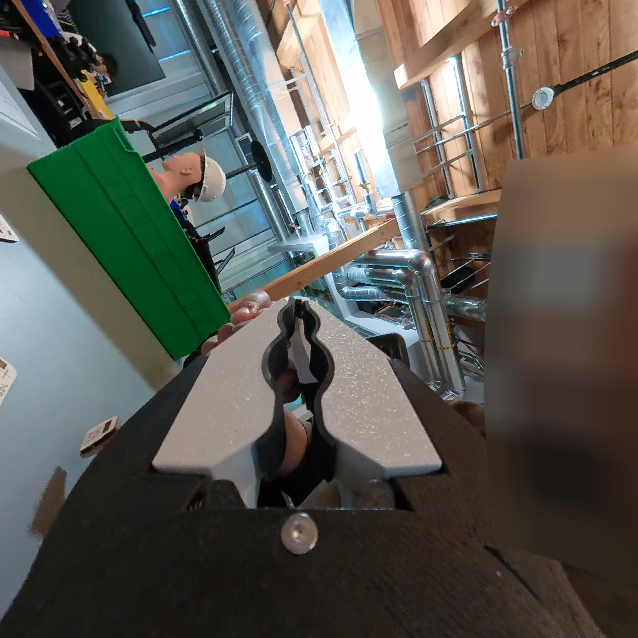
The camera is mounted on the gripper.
the bright glare at <357, 83> distance from lens (feet):
8.1
the green bin at <128, 249> depth (from camera) (feet):
1.1
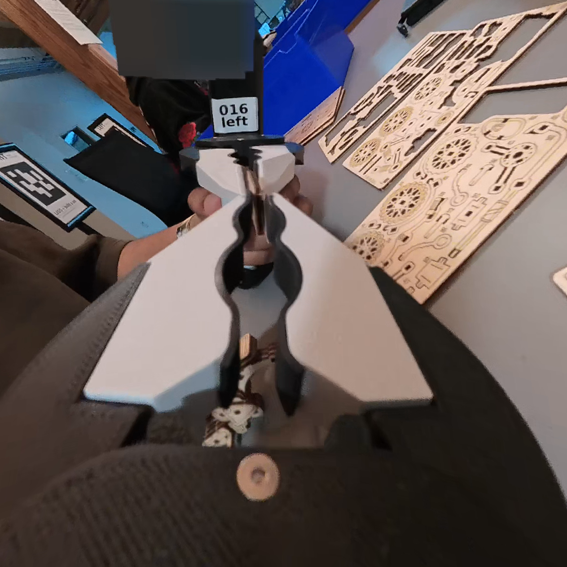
the blue bin at <306, 67> distance from lens (feet):
1.5
the spot at <20, 122> depth (from camera) (feet):
12.7
